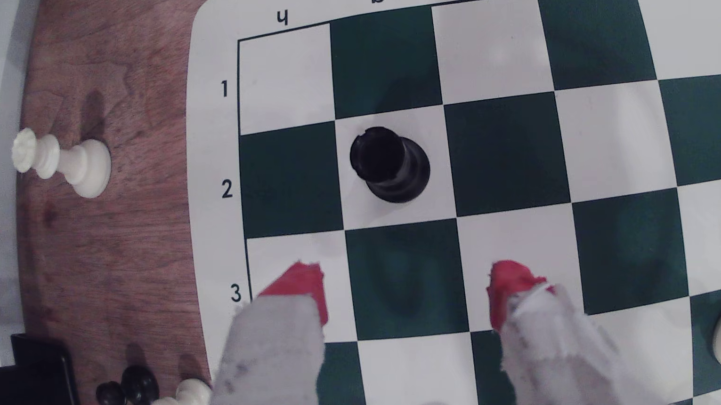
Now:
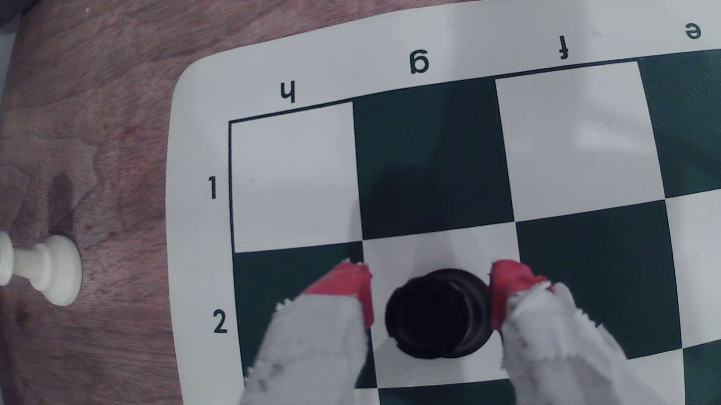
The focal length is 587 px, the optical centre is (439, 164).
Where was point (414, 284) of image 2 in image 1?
[369, 132]
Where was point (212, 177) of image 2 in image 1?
[224, 81]
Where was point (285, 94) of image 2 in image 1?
[280, 19]
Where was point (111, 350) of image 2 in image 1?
[134, 226]
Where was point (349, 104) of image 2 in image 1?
[327, 25]
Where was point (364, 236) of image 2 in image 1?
[336, 117]
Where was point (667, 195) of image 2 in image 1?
[555, 88]
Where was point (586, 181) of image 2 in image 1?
[495, 77]
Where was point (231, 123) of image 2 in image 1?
[240, 41]
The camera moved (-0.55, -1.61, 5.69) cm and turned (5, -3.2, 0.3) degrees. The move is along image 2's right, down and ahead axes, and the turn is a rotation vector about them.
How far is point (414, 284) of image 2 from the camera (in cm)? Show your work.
Same point in image 1: (369, 132)
Lens distortion: small
Corrected for the turn = (369, 132) rotated by (-5, 3.2, -0.3) degrees = (402, 184)
Shift in y = 184 - 284 = -100 px
Pixels from centre = 184 - 164 = 20 px
Depth = (focal length · move down - pixels from centre · move ahead) / shift = (587 · (-1.61) - 20 · 5.69) / (-100) = (-945.07 - 113.8) / (-100) = -1058.87 / (-100) = 10.6 cm
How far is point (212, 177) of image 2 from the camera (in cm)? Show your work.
Same point in image 1: (224, 81)
Lens distortion: too large to triangulate
Depth by eye ≈ 15.1 cm
